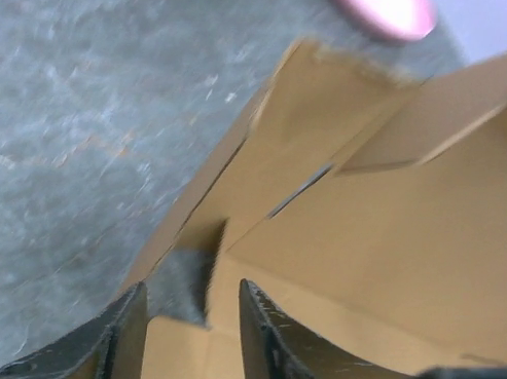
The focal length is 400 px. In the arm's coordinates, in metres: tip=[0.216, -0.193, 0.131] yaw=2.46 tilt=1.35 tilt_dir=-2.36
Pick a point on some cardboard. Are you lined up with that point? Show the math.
Cardboard: at (359, 190)
Spot straight below the gripper: (112, 350)
Gap right in the picture ~ 0.107 m
Gap up in the picture ~ 0.078 m
Picture right, in the arm's axes = (cos(yaw), sin(yaw)) = (cos(2.46), sin(2.46)) = (-0.777, 0.630)
Picture up, in the arm's axes = (-sin(yaw), cos(yaw)) = (-0.630, -0.777)
Move = gap right * picture right + gap up * picture up = 0.107 * (-0.777, 0.630) + 0.078 * (-0.630, -0.777) = (-0.132, 0.007) m
New position = tip + move = (0.216, -0.193) + (-0.132, 0.007) = (0.084, -0.186) m
Distance to move = sqrt((-0.132)**2 + 0.007**2) = 0.132 m
Lined up (within 0.02 m)? 0.132 >= 0.02, so no
